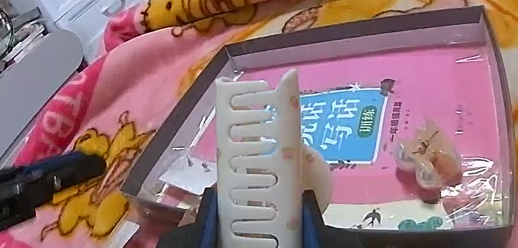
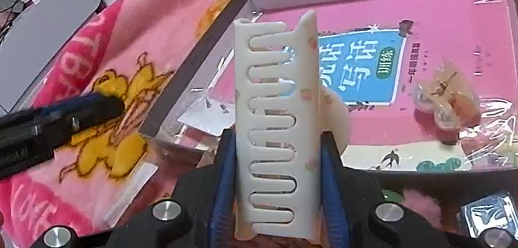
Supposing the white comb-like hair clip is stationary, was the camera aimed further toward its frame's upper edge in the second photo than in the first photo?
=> no
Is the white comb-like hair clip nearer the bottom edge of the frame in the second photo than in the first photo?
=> no
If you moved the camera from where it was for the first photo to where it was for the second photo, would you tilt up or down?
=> down
